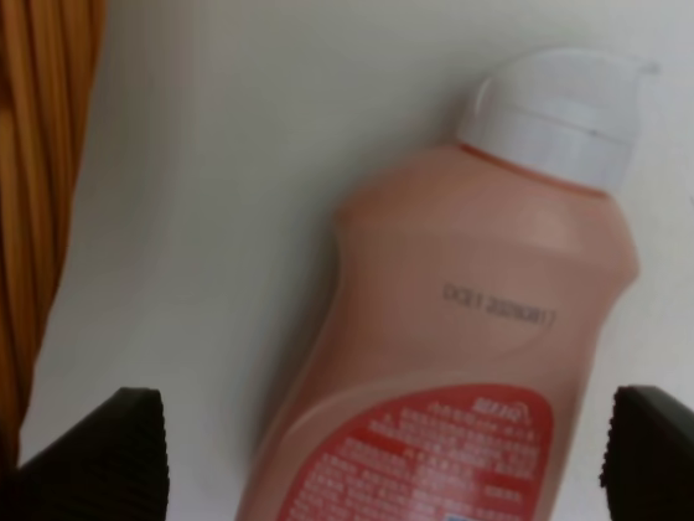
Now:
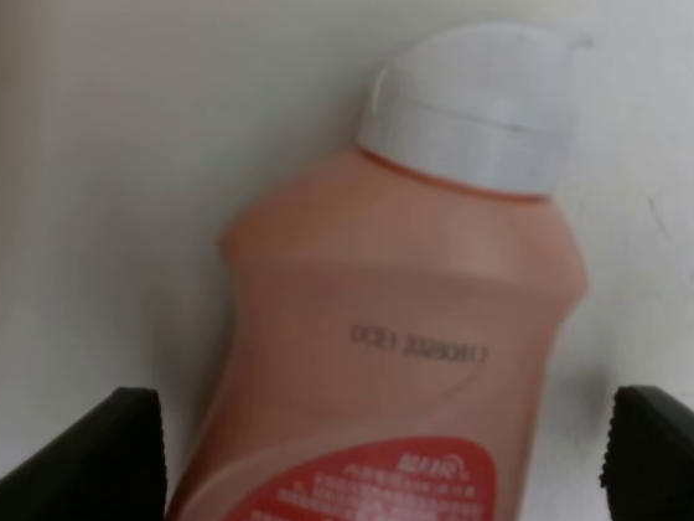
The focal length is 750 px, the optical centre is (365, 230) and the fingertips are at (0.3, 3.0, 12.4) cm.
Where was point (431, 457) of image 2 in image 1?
[501, 402]
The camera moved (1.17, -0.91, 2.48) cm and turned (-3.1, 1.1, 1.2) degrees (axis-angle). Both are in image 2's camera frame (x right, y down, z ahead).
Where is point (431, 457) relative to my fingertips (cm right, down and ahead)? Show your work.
Same point in image 1: (501, 402)
Lens distortion: small
With the camera's turn undone = (501, 402) rotated by (3.1, -1.1, -1.2) degrees = (488, 357)
Disparity in y = 357 - 457 = -100 px
Pixels from centre = 357 - 230 = 127 px
Depth = (focal length · move down - pixels from centre · move ahead) / disparity = (750 · (-0.91) - 127 · 2.48) / (-100) = (-682.5 - 314.96) / (-100) = -997.46 / (-100) = 10.0 cm
Right of the camera = (x - centre x) · depth / focal length = (431 - 365) · 10.0 / 750 = 0.9 cm
Down from the camera = (y - centre y) · depth / focal length = (457 - 230) · 10.0 / 750 = 3.0 cm
From the fingertips = (right, down, depth) - fingertips = (0.9, 3.0, 10.0) - (0.3, 3.0, 12.4) = (0.6, 0.0, -2.4) cm
Would the fingertips close on that exact spot? yes
